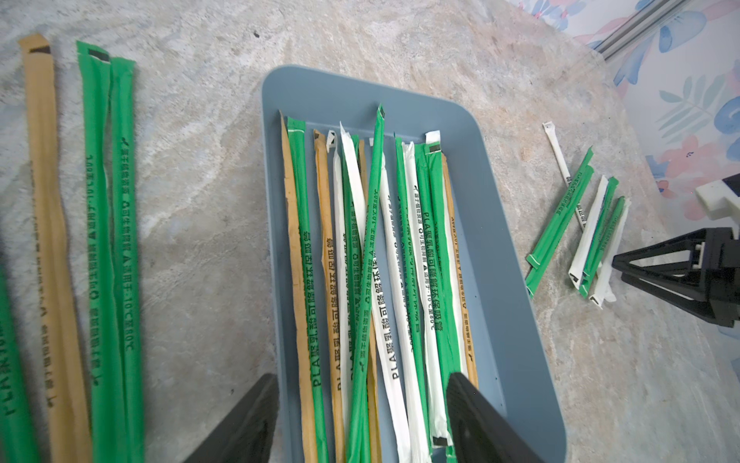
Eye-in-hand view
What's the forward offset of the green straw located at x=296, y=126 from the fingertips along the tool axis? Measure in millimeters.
148 mm
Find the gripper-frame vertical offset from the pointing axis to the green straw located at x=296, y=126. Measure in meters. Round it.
up: 0.07 m
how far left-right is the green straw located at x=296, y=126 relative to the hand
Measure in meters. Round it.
left: 0.05 m
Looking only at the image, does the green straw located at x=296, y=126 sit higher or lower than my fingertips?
higher
